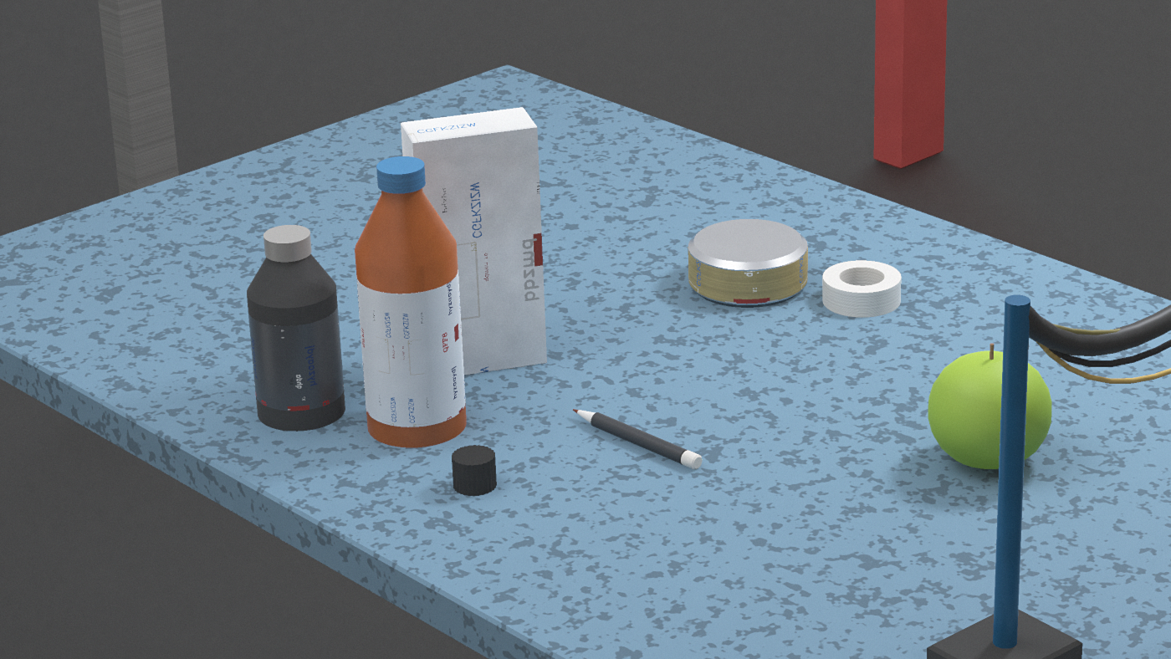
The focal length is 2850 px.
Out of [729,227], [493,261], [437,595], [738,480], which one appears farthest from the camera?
[729,227]

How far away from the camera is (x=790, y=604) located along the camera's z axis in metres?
1.639

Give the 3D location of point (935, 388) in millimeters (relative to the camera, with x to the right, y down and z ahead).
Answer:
(217, 37, 1767)

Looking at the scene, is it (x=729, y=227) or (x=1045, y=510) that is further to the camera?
(x=729, y=227)

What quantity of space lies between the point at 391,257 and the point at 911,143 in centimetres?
239.2

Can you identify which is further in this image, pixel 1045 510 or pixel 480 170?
pixel 480 170

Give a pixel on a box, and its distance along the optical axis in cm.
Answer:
(489,229), 188.2 cm

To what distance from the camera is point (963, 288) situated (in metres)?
2.023

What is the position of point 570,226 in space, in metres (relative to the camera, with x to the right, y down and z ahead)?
(-0.012, -0.078, 2.146)

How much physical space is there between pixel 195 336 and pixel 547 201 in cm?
33.1

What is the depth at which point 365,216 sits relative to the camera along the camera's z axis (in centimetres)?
217.6

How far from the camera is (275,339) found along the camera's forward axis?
1828mm

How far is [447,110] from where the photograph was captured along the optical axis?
237.4 centimetres

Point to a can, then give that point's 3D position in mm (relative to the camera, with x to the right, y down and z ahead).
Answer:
(748,263), at (114, -46, 1990)

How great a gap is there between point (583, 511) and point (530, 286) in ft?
0.709

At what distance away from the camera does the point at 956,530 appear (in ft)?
5.611

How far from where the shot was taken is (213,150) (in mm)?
4240

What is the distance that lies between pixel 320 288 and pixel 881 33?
2.314 metres

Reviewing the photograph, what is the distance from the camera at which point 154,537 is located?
3.184 meters
